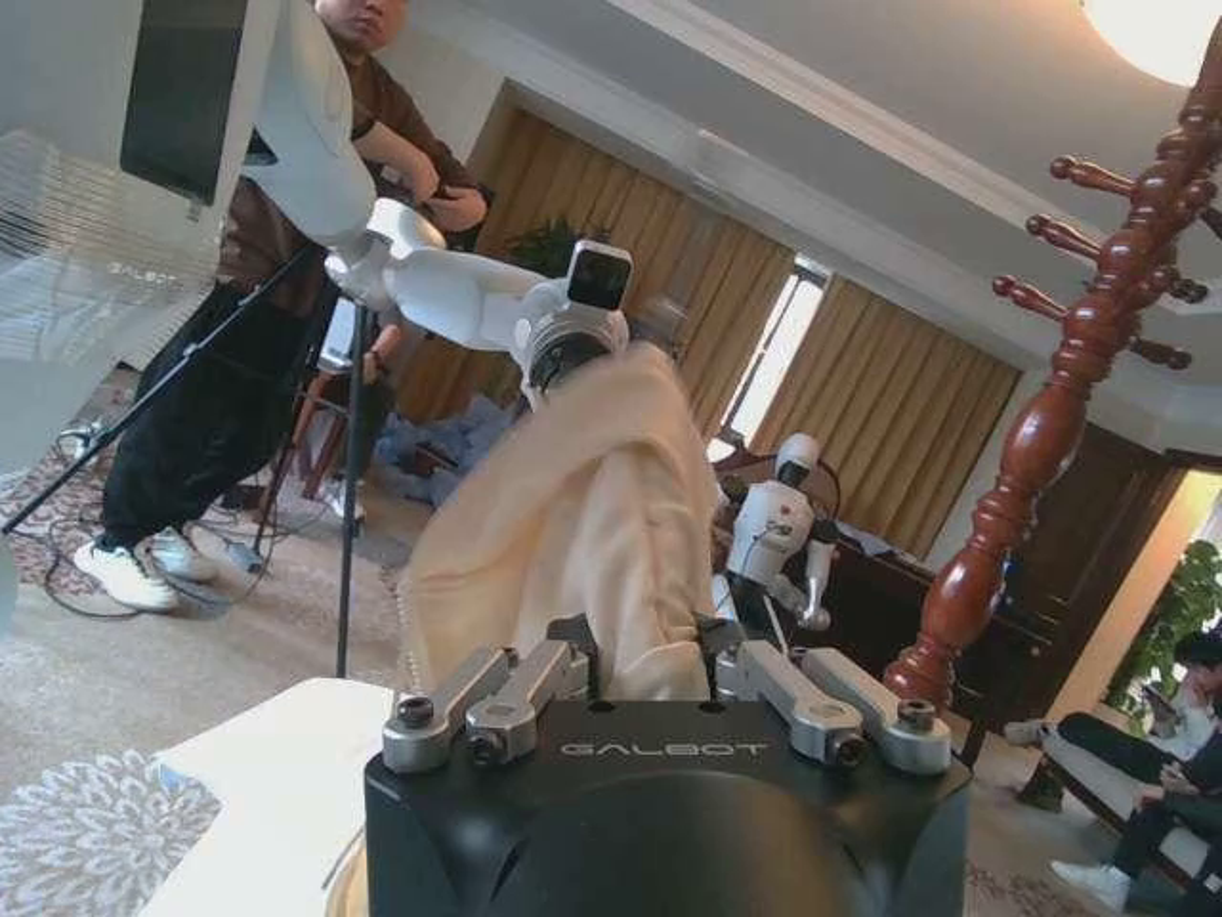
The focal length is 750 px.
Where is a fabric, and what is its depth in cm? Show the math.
Position in the image: (902, 402)
Edges: (788, 368), (972, 466)
Apparent size = √((972 − 788)² + (466 − 368)²) = 208 px
Physical size ≈ 149.4 cm
Distance = focal length × physical size / apparent size = 750 × 149.4 / 208 = 538.7 cm
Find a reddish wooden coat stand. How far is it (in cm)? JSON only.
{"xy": [1169, 195], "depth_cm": 92.7}
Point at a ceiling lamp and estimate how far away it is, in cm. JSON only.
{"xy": [1159, 37], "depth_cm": 165.1}
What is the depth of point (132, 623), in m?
1.729
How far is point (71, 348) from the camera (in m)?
0.343
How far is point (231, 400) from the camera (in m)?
1.782
